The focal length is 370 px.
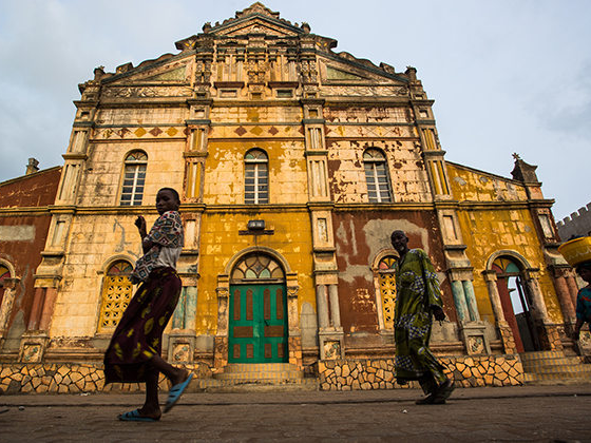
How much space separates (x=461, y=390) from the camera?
7.34m

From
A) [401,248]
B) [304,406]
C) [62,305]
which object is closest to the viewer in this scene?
[304,406]

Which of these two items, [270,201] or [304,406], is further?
[270,201]

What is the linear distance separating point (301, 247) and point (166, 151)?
553cm

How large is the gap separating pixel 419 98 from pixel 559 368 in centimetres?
922

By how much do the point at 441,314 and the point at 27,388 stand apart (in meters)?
8.59

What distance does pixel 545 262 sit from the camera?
11.6m

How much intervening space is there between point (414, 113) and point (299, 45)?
5099 millimetres

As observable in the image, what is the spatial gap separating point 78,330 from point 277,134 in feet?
27.4

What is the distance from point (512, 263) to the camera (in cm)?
1174

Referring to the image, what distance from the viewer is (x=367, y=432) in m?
2.28

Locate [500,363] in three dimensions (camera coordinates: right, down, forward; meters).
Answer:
(4.56, 3.17, 8.57)

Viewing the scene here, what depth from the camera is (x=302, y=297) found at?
10422mm

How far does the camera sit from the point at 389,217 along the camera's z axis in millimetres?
11596

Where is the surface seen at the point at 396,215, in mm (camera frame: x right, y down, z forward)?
(3095, -184, 11672)

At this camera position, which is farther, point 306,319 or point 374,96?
point 374,96

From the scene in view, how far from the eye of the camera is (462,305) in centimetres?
1065

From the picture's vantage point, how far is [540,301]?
1118cm

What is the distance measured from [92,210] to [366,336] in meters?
8.84

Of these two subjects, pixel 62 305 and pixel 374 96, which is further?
pixel 374 96

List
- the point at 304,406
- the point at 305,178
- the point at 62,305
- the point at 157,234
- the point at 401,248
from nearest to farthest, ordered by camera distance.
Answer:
the point at 157,234, the point at 304,406, the point at 401,248, the point at 62,305, the point at 305,178

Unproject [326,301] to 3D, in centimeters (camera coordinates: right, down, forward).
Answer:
(84, 219, 1027)

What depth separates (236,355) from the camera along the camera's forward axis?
981 centimetres
